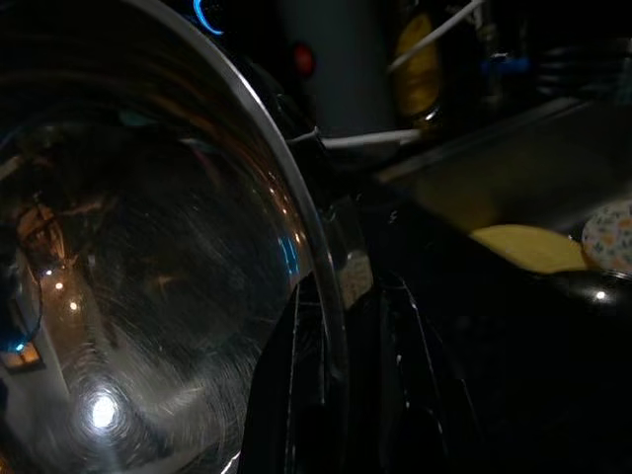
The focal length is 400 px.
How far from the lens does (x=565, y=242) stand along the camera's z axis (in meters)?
0.544

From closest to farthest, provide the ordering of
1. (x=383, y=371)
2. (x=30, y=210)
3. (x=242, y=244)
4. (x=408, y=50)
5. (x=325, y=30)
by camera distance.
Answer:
(x=383, y=371) < (x=242, y=244) < (x=30, y=210) < (x=325, y=30) < (x=408, y=50)

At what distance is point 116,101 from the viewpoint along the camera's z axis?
0.409ft

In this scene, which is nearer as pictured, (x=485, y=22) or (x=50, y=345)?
(x=50, y=345)

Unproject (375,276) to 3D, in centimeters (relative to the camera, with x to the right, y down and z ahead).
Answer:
(1.1, 0.8, 8.2)

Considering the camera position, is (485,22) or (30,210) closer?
(30,210)

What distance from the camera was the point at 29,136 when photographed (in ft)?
0.450

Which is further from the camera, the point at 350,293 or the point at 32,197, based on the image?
the point at 32,197

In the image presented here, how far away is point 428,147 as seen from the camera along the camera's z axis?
21.47 inches

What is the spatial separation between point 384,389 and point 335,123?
459 mm

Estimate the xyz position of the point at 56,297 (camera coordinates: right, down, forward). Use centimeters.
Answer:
(-9.9, 2.3, 15.0)

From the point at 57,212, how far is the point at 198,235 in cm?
5.9

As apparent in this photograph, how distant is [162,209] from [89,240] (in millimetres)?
36

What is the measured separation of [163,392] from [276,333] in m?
0.087

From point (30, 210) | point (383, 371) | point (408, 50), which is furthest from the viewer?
point (408, 50)

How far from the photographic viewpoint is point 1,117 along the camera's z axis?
13.3cm

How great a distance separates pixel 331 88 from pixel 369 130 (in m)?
0.069

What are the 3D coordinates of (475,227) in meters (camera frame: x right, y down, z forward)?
(0.223, -0.012, 0.576)

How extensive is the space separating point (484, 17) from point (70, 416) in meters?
0.625

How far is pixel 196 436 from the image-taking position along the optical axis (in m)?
0.134

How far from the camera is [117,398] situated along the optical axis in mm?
145

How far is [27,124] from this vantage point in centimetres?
13.5

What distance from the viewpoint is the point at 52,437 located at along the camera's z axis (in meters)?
0.149
